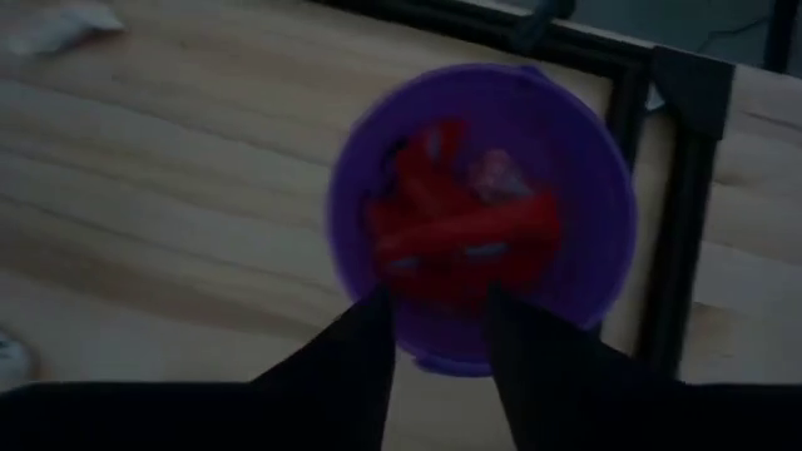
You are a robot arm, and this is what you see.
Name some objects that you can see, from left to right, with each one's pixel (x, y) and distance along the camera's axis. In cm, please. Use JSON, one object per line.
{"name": "white plastic wrapper", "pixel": [52, 30], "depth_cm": 33.6}
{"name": "white plastic wrapper", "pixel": [495, 177], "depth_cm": 26.5}
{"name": "purple bowl", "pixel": [553, 138], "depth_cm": 22.5}
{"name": "black metal frame", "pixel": [694, 89], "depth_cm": 29.7}

